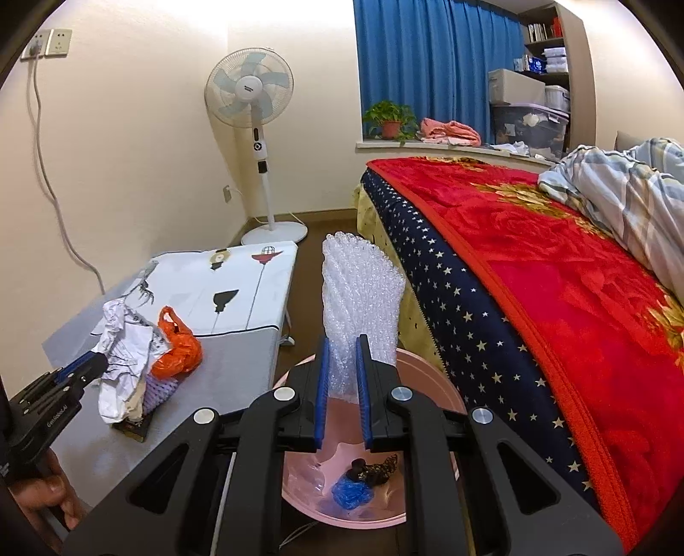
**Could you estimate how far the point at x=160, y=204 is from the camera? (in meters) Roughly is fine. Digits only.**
0.7

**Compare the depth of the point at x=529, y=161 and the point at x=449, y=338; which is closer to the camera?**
point at x=449, y=338

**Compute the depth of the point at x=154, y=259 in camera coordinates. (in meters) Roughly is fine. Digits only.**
0.6

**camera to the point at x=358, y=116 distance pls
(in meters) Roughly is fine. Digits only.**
1.3

